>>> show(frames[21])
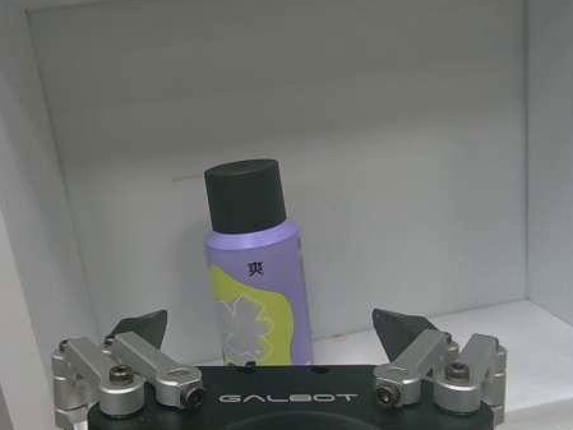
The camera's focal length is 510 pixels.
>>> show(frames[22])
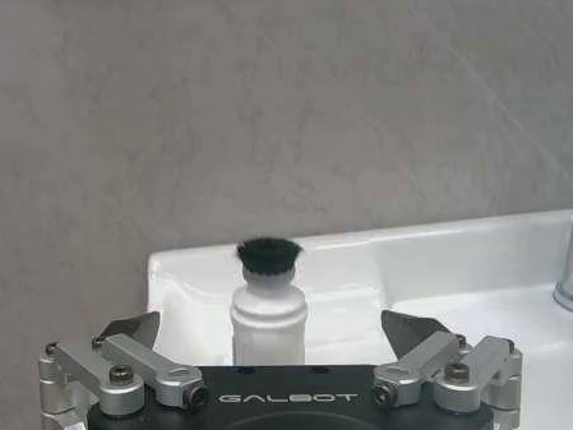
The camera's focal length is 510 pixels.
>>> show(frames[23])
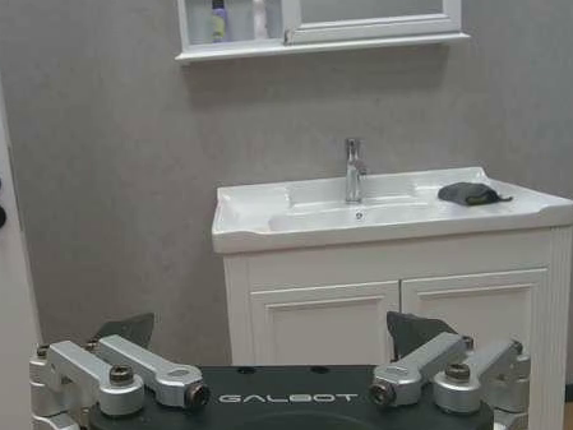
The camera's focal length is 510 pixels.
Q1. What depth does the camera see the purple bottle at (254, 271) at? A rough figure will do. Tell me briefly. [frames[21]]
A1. Estimated at 217 mm.

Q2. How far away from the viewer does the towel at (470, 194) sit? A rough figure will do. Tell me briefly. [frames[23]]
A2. Approximately 1349 mm.

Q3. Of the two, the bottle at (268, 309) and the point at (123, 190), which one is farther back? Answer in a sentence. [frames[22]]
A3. The point at (123, 190) is the farther one.

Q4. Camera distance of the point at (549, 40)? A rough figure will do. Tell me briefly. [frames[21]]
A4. Roughly 278 mm from the viewpoint.

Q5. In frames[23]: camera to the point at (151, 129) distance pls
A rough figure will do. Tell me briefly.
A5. 1448 mm.

